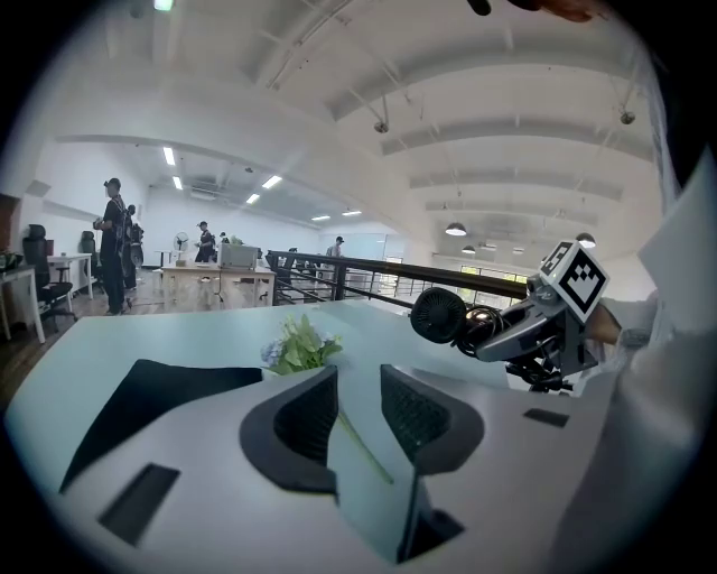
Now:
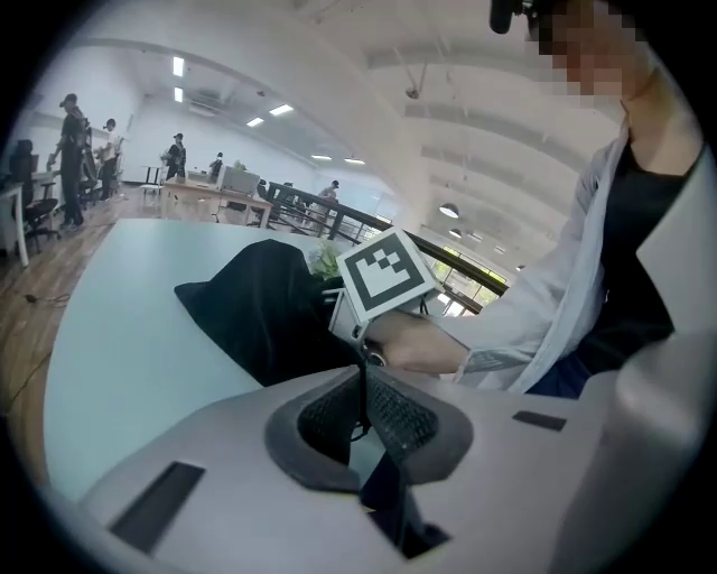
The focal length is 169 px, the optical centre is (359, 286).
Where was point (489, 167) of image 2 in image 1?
[477, 174]
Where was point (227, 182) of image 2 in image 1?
[226, 259]
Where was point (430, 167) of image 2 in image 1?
[423, 196]
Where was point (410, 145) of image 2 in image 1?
[397, 181]
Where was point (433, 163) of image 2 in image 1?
[423, 191]
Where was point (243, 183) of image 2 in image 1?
[243, 257]
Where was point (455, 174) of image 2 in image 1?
[448, 193]
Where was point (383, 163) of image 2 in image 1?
[377, 206]
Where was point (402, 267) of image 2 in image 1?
moved
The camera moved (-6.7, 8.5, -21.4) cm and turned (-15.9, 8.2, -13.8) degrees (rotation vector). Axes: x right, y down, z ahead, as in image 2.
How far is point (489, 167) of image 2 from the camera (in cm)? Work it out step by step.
In image 1: (477, 174)
Lens distortion: too large to triangulate
Depth ≈ 305.6 cm
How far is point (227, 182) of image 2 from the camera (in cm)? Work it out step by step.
In image 1: (226, 259)
Lens distortion: too large to triangulate
Depth ≈ 134.0 cm
